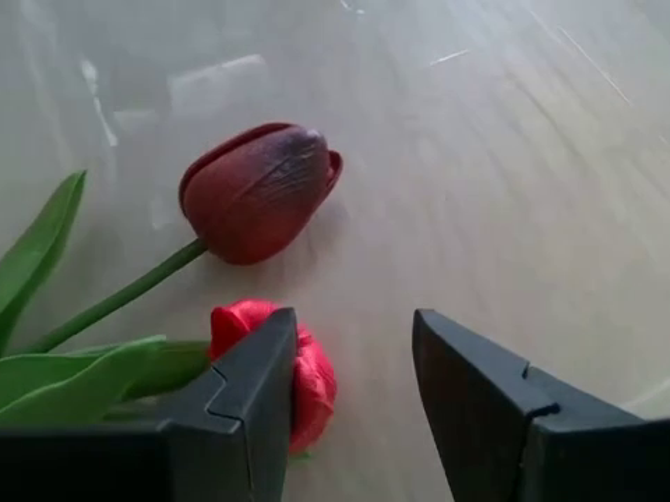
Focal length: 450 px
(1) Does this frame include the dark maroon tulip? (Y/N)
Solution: Y
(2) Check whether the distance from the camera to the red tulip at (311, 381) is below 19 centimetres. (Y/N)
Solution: Y
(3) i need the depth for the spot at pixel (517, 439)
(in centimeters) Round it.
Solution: 6 centimetres
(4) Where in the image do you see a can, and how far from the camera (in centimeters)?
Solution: I can't answer that: there isn't a can in the photo.
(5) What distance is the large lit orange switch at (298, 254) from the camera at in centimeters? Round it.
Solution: I can't find the large lit orange switch in this picture.
